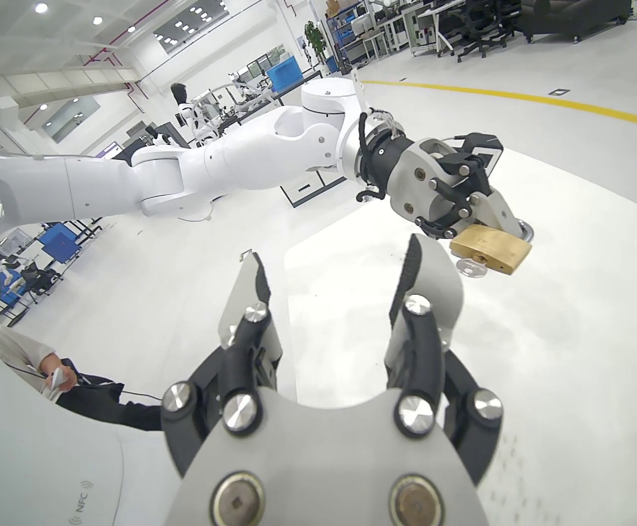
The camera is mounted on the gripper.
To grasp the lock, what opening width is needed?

28 mm

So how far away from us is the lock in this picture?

167 mm

